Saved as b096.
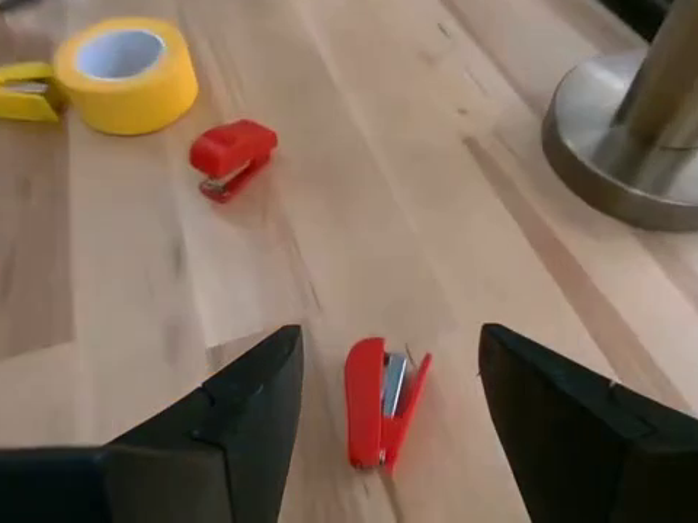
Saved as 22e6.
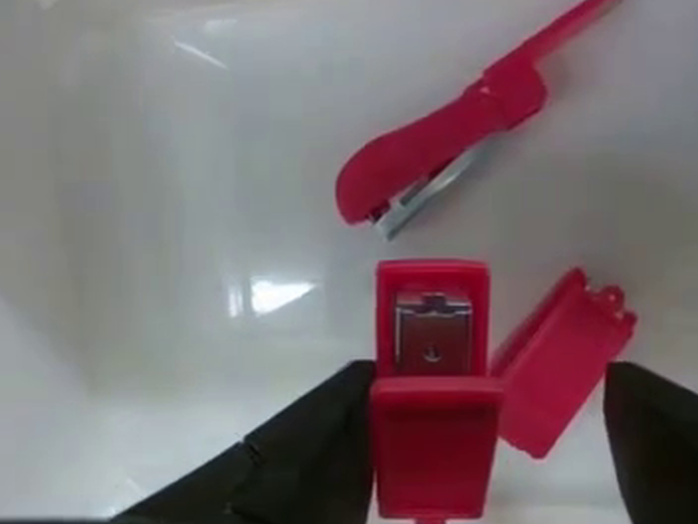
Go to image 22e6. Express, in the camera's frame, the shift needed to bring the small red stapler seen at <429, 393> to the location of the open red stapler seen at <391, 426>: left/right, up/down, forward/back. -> 0.6 centimeters to the left, 0.5 centimeters down, 0.1 centimeters forward
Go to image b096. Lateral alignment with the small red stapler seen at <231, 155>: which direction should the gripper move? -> left
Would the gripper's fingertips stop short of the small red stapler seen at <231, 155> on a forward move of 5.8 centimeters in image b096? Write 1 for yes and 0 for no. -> 1
